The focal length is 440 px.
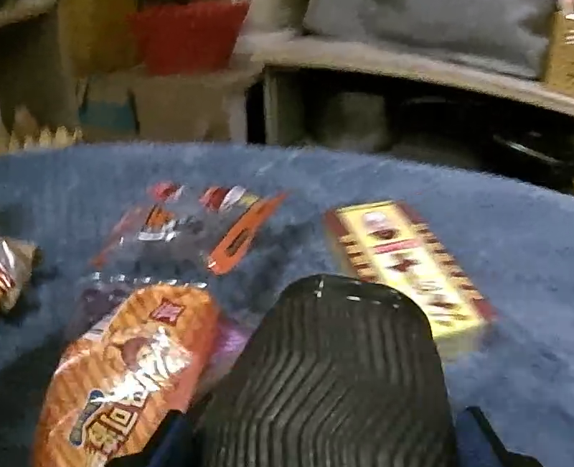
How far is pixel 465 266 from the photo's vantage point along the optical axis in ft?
0.859

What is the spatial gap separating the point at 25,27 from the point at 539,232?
34.94 inches

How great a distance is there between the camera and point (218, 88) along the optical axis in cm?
64.0

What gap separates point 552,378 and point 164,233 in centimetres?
22.5

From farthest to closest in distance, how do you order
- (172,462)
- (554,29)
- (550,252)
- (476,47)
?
(476,47) > (554,29) > (550,252) > (172,462)

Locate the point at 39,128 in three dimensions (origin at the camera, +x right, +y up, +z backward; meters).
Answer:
(-0.486, 0.219, -0.760)

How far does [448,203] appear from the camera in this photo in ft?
1.055

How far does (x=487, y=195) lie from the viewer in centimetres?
33.1

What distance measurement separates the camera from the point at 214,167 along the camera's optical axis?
14.65 inches

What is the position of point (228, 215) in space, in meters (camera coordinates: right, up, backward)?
(-0.034, 0.011, -0.257)

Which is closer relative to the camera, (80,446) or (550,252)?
(80,446)

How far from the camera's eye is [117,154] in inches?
16.24

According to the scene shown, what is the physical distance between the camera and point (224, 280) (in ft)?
0.849

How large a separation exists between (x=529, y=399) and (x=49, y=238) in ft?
1.109

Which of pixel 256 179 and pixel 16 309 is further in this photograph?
pixel 256 179

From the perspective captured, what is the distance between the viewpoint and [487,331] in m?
0.202

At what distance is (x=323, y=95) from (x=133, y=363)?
0.720 metres

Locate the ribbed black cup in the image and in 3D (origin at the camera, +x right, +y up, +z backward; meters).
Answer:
(334, 397), at (0.012, -0.040, -0.104)
